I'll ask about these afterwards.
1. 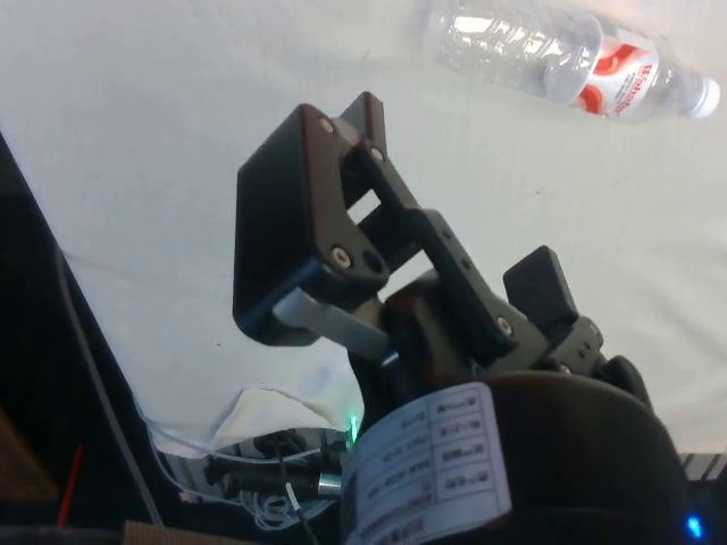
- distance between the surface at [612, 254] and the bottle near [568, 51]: 27.9cm
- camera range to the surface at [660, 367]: 83.1cm
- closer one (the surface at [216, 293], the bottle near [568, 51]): the bottle near [568, 51]
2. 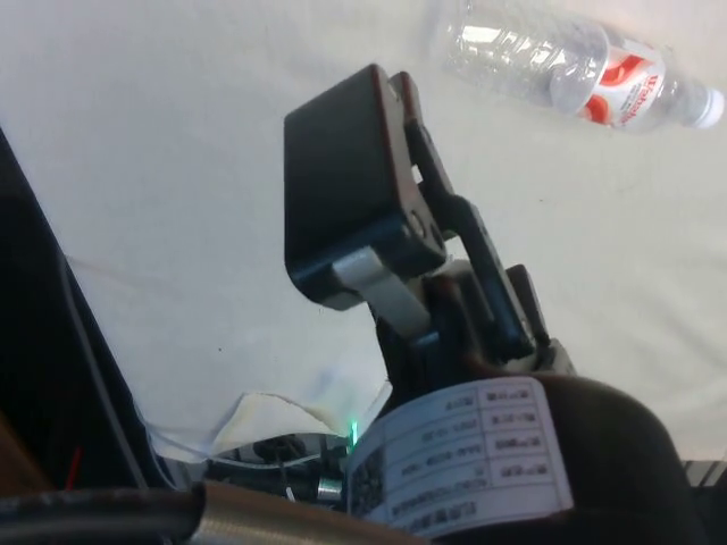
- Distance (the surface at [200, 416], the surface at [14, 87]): 46.9cm
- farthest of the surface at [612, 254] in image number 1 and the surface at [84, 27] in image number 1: the surface at [612, 254] in image number 1
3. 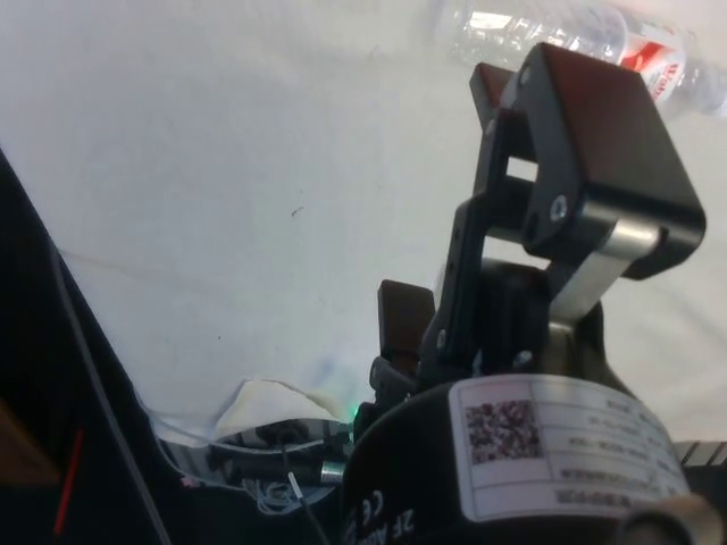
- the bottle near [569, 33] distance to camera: 43.7cm
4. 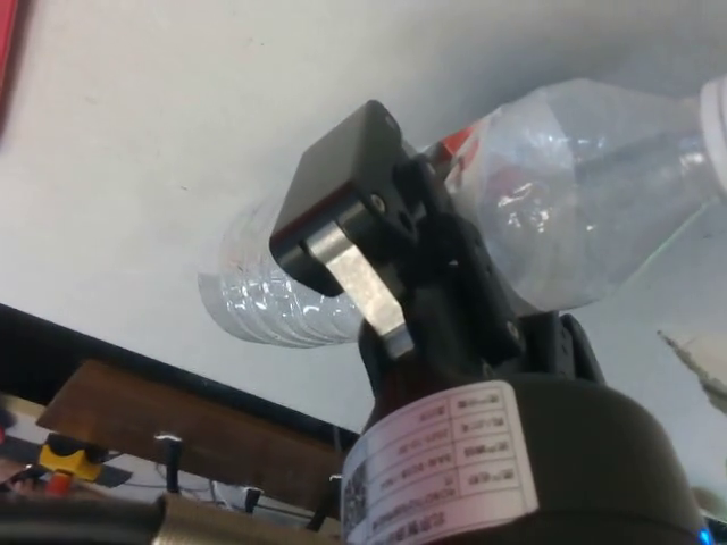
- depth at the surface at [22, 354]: 88.1cm
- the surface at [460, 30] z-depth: 26.8cm
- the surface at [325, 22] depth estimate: 27.6cm
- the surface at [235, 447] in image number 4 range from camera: 101.1cm
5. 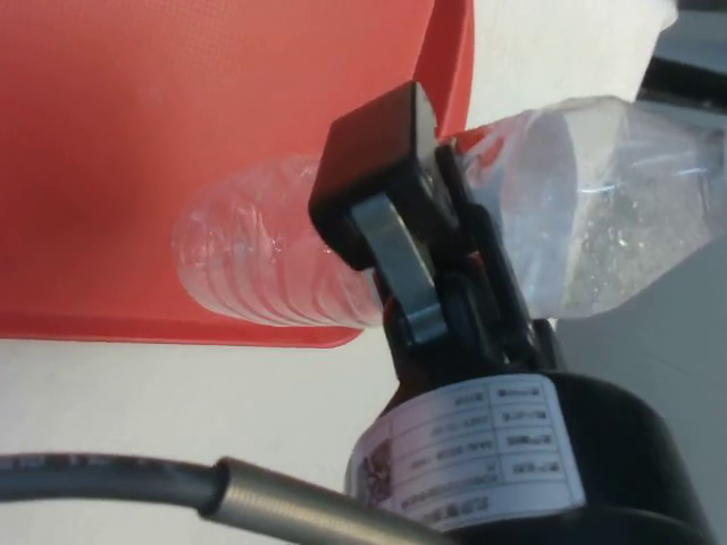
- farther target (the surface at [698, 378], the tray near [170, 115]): the surface at [698, 378]
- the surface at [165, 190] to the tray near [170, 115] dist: 4.0cm
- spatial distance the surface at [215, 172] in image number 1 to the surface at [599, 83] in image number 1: 32.2cm
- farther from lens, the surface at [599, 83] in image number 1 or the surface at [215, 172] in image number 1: the surface at [215, 172] in image number 1
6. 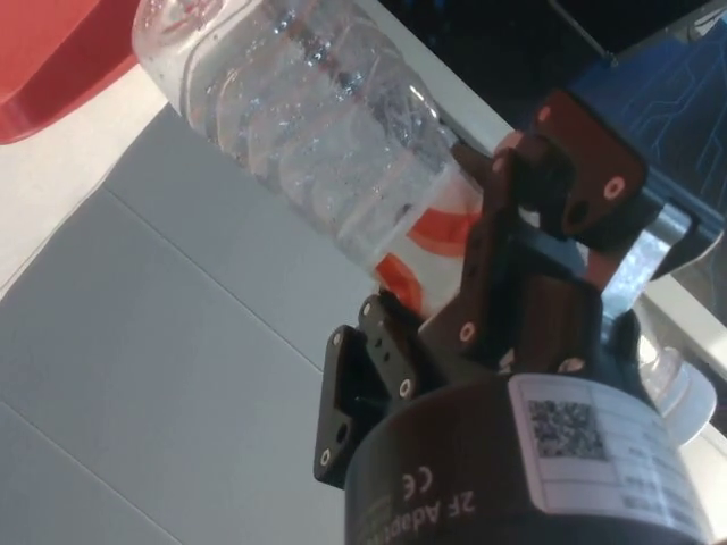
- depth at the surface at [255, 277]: 127.1cm
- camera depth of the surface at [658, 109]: 244.4cm
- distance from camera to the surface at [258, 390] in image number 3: 84.0cm
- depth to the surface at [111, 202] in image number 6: 123.2cm
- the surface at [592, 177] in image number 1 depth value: 62.2cm
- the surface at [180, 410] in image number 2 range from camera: 86.7cm
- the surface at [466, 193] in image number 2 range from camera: 62.6cm
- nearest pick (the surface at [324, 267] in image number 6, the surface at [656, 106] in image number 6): the surface at [324, 267] in image number 6
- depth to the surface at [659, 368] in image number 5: 121.7cm
